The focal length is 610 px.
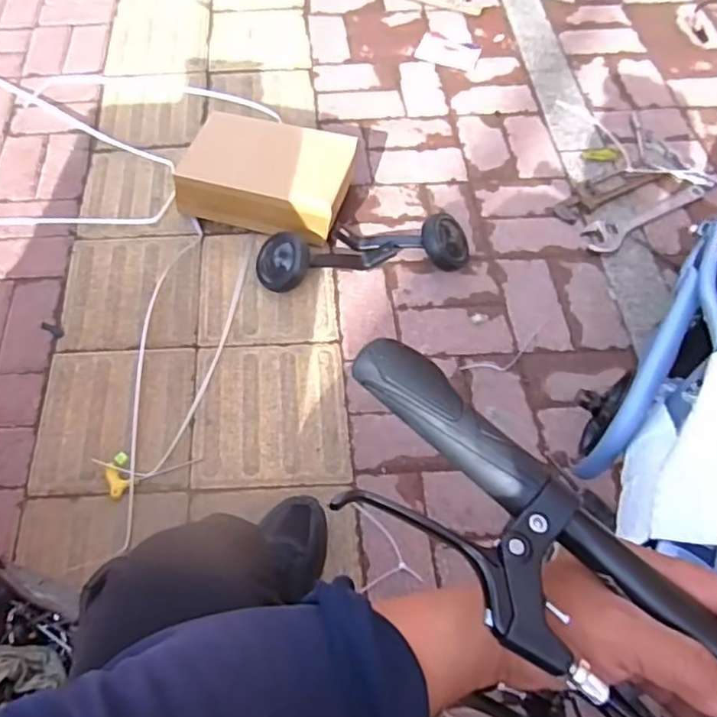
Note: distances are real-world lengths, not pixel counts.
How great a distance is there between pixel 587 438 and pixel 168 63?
4.075ft

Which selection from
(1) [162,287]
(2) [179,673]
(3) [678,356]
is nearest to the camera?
(2) [179,673]

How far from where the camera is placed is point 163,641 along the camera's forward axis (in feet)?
1.063

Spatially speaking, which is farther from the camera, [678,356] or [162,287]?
[162,287]

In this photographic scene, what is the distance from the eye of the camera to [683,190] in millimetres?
1287

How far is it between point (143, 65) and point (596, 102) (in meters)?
1.064

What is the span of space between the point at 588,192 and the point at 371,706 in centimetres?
116.8

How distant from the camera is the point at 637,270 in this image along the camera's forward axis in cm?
119.4

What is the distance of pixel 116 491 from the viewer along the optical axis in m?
0.885

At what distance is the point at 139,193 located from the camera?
1190mm

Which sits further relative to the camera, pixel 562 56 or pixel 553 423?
pixel 562 56

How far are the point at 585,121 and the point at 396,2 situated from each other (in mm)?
598

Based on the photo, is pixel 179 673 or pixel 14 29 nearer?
pixel 179 673

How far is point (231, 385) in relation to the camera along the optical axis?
1.001 m

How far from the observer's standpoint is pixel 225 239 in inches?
44.96

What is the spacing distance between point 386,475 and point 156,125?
0.927 m

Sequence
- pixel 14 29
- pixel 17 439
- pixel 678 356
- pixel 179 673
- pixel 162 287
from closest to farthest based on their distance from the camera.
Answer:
pixel 179 673 < pixel 678 356 < pixel 17 439 < pixel 162 287 < pixel 14 29

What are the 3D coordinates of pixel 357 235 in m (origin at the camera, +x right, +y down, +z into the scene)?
(-0.007, -0.237, 1.158)

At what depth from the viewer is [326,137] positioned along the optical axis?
1152 mm

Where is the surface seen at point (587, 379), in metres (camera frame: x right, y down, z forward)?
(0.364, 0.030, 1.048)

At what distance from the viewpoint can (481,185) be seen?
1.256m

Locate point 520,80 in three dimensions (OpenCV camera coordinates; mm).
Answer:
(371, -654, 1440)

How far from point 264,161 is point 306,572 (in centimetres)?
72.1
